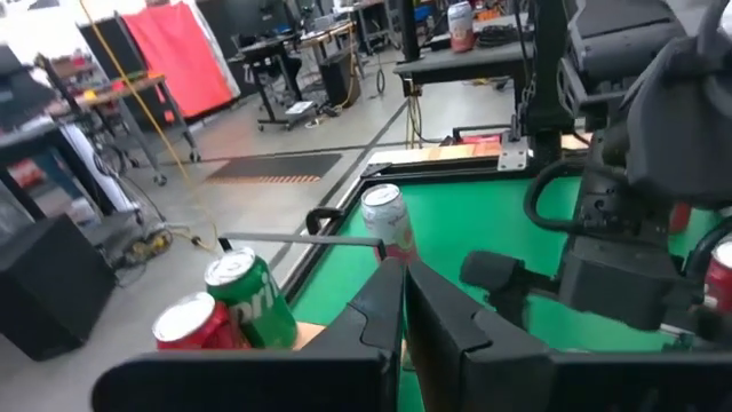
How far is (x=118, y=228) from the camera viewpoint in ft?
9.554

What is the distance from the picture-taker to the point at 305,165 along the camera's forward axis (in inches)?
131.16

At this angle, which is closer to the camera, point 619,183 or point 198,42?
point 619,183

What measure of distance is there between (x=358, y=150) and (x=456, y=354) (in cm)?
330.3

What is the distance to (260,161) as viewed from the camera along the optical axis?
12.071 feet

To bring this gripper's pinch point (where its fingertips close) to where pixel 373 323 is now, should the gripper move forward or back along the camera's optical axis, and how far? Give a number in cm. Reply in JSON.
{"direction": "back", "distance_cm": 4.3}

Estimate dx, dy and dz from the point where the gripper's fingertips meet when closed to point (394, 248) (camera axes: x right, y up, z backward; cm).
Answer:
(2.5, -3.7, -42.2)

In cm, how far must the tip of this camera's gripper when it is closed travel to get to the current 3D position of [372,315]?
4.1

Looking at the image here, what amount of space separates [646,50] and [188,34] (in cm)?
591.9

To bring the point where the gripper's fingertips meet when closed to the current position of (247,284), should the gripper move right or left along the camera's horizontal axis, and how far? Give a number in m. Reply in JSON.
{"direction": "left", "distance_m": 0.131}

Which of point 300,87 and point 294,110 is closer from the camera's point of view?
point 294,110

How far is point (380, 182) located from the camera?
806mm

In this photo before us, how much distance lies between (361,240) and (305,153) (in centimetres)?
331.9

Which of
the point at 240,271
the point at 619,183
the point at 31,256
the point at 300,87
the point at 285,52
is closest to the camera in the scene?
the point at 619,183

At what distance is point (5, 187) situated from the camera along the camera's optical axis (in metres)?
2.478

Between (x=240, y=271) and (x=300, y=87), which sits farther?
(x=300, y=87)

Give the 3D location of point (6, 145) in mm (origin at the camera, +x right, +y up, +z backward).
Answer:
(-2369, 414, -2395)

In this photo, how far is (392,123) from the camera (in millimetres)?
3669

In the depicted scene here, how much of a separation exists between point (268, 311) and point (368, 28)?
5.998 metres

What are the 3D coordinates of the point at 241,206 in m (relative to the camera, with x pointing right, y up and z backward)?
(-1.012, 0.023, -2.941)

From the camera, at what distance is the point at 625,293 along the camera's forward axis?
0.618ft

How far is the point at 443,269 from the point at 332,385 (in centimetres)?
52.1

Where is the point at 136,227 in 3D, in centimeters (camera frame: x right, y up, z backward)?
(-194.2, -14.8, -306.9)

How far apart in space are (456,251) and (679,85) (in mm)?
409

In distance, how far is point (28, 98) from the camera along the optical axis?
8.445 feet

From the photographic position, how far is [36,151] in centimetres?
259.0

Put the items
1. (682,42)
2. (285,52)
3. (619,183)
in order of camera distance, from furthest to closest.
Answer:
(285,52)
(619,183)
(682,42)
